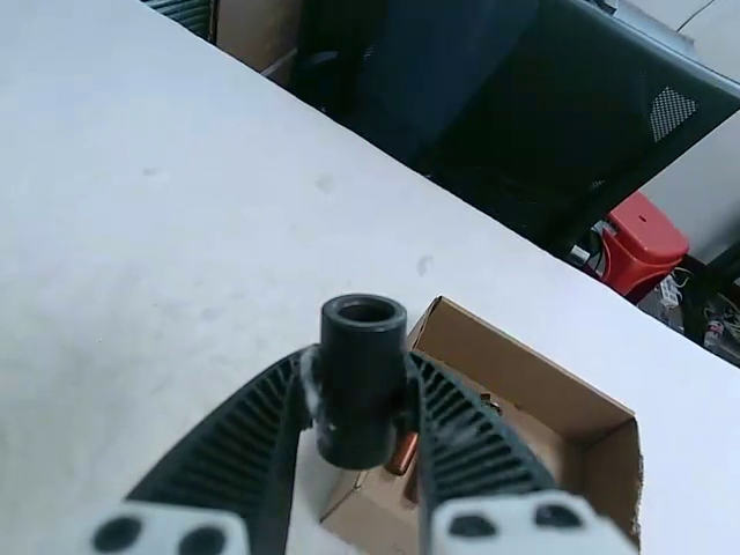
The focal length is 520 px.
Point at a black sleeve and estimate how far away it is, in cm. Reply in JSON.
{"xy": [364, 330], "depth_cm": 11.4}
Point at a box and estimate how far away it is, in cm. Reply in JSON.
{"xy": [544, 399], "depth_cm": 36.6}
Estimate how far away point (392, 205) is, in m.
0.487
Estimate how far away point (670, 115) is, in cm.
58.2
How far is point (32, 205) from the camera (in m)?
0.331
